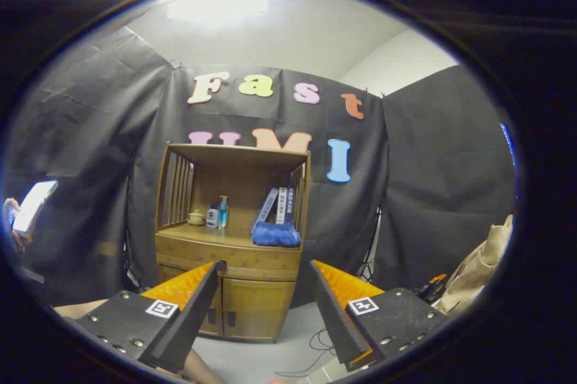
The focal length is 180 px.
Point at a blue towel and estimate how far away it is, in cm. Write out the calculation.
Pixel: (273, 234)
Opposite edges: (252, 234), (298, 234)
Span in the image = 298 - 252 = 46 px
Actual span ≈ 16.4 cm
Depth = focal length · actual span / span in the image = 180 · 16.4 / 46 = 64.2 cm
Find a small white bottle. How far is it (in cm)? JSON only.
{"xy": [213, 214], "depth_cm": 86.3}
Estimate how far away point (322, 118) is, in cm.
103.8
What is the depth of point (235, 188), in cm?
96.8
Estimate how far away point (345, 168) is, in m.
1.02
